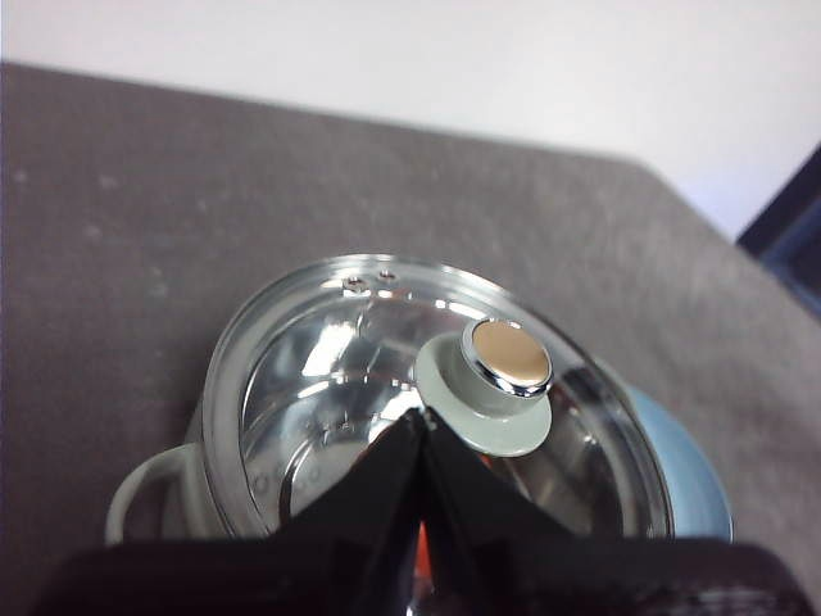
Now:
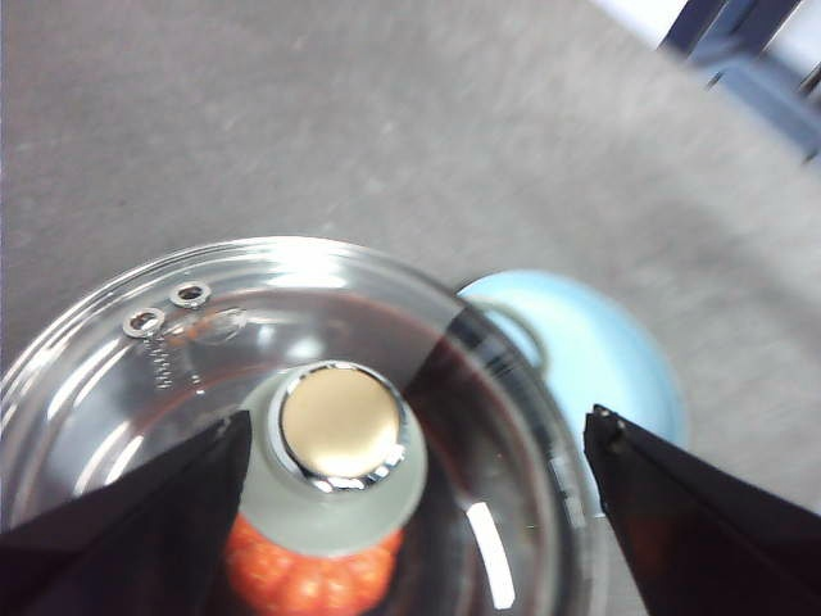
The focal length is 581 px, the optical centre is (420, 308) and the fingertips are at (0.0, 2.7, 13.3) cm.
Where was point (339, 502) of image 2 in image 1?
[493, 416]
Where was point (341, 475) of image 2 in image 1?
[508, 381]
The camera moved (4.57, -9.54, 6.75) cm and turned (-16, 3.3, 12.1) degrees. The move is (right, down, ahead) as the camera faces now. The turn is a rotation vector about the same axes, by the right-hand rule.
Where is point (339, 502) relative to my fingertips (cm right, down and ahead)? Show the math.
In image 1: (493, 416)
Lens distortion: small
Corrected for the turn = (493, 416) rotated by (16, -3.3, -12.1) degrees = (462, 239)
Shift in y = 239 - 502 = -263 px
Pixels from centre = 239 - 308 = -69 px
Depth = (focal length * move down - pixels from centre * move ahead) / shift = (581 * (-9.54) - (-69) * 6.75) / (-263) = (-5542.74 - (-465.75)) / (-263) = -5076.99 / (-263) = 19.3 cm
Right of the camera = (x - centre x) * depth / focal length = (339 - 420) * 19.3 / 581 = -2.7 cm
Down from the camera = (y - centre y) * depth / focal length = (502 - 308) * 19.3 / 581 = 6.4 cm
From the fingertips = (right, down, depth) - fingertips = (-2.7, 6.4, 19.3) - (0.0, 2.7, 13.3) = (-2.7, 3.7, 6.0) cm
Is that point where the fingertips would close? no
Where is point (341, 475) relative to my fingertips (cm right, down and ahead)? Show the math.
In image 1: (508, 381)
Lens distortion: small
Corrected for the turn = (508, 381) rotated by (16, -3.3, -12.1) degrees = (471, 202)
Shift in y = 202 - 475 = -273 px
Pixels from centre = 202 - 308 = -106 px
Depth = (focal length * move down - pixels from centre * move ahead) / shift = (581 * (-9.54) - (-106) * 6.75) / (-273) = (-5542.74 - (-715.5)) / (-273) = -4827.24 / (-273) = 17.7 cm
Right of the camera = (x - centre x) * depth / focal length = (341 - 420) * 17.7 / 581 = -2.4 cm
Down from the camera = (y - centre y) * depth / focal length = (475 - 308) * 17.7 / 581 = 5.1 cm
From the fingertips = (right, down, depth) - fingertips = (-2.4, 5.1, 17.7) - (0.0, 2.7, 13.3) = (-2.4, 2.4, 4.4) cm
Is that point where the fingertips would close? no
